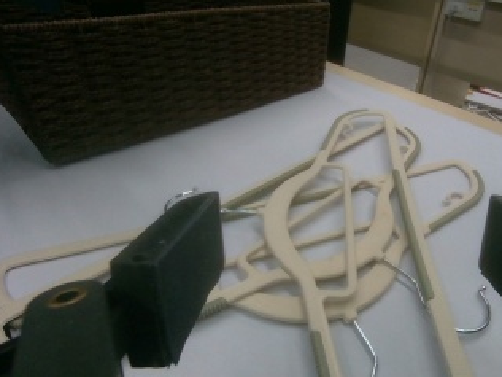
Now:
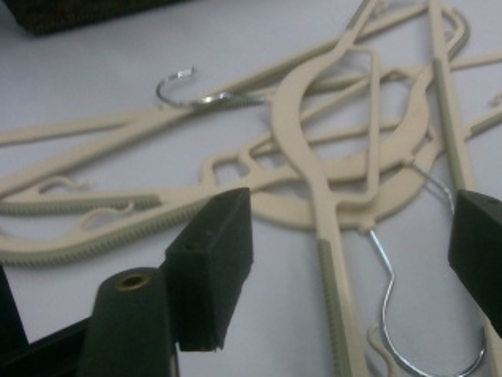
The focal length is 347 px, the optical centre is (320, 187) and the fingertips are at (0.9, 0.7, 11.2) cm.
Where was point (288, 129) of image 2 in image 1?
[278, 235]
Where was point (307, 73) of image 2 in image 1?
[291, 187]
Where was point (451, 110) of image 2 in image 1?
[411, 211]
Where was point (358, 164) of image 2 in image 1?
[338, 263]
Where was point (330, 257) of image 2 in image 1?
[322, 346]
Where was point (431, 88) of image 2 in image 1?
[393, 194]
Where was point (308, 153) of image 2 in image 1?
[296, 255]
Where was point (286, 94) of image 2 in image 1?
[275, 205]
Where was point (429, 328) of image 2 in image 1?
out of view
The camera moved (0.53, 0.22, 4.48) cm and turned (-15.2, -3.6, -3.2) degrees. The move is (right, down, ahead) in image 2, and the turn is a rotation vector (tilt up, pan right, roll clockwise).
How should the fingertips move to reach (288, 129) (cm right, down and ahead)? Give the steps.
In image 1: (278, 235)
Lens distortion: small
Without the rotation = (278, 235) rotated by (15.2, 3.6, 3.2) degrees = (300, 141)
Parallax in x = 300 − 288 = 12 px
Pixels from centre = 300 − 320 = -20 px
Depth = (focal length × move right − pixels from centre × move ahead) ÷ parallax = (347 × 0.53 − (-20) × 4.48) ÷ 12 = (183.91 − (-89.6)) ÷ 12 = 273.51 ÷ 12 = 22.8 cm
Right of the camera = (x − centre x) × depth ÷ focal length = (288 − 320) × 22.8 ÷ 347 = -2.1 cm
Down from the camera = (y − centre y) × depth ÷ focal length = (129 − 187) × 22.8 ÷ 347 = -3.8 cm
Offset = (right, down, depth) − fingertips = (-2.1, -3.8, 22.8) − (0.9, 0.7, 11.2) = (-3.0, -4.5, 11.6) cm
If I closed now, would that point be between the fingertips? no
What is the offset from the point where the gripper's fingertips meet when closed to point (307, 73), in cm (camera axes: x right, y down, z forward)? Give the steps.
In image 1: (291, 187)
Lens distortion: small
Without the rotation = (291, 187) rotated by (15.2, 3.6, 3.2) degrees = (315, 92)
Parallax in y = 92 − 73 = 19 px
Pixels from centre = 92 − 187 = -95 px
Depth = (focal length × move down − pixels from centre × move ahead) ÷ parallax = (347 × 0.22 − (-95) × 4.48) ÷ 19 = (76.34 − (-425.6)) ÷ 19 = 501.94 ÷ 19 = 26.4 cm
Right of the camera = (x − centre x) × depth ÷ focal length = (307 − 320) × 26.4 ÷ 347 = -1.0 cm
Down from the camera = (y − centre y) × depth ÷ focal length = (73 − 187) × 26.4 ÷ 347 = -8.7 cm
Offset = (right, down, depth) − fingertips = (-1.0, -8.7, 26.4) − (0.9, 0.7, 11.2) = (-1.9, -9.4, 15.2) cm
If I closed now, would that point be between the fingertips? no
